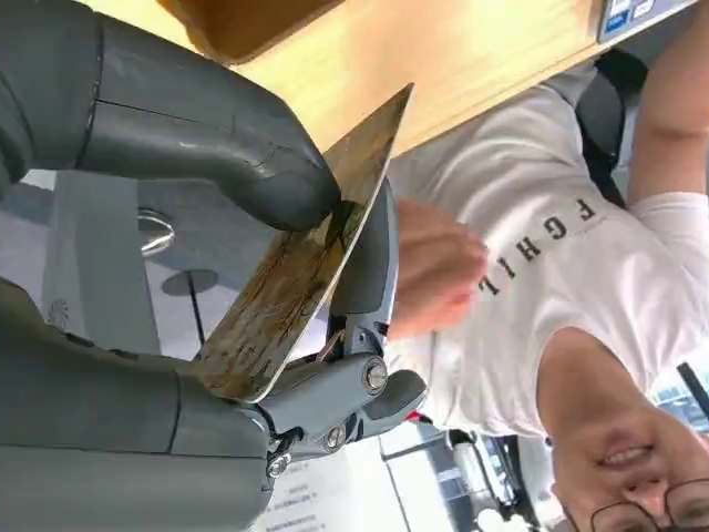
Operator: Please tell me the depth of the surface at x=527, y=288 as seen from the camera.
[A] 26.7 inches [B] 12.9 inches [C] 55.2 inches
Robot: A
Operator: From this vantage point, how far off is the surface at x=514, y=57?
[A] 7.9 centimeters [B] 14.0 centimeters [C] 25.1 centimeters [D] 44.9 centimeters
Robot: D
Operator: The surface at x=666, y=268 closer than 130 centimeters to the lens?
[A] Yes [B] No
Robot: A
